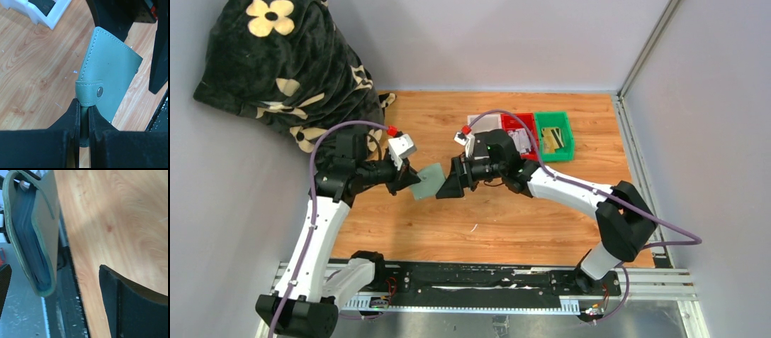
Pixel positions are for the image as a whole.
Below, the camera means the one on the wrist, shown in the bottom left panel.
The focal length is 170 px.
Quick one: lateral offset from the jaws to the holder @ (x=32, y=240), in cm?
1 cm left
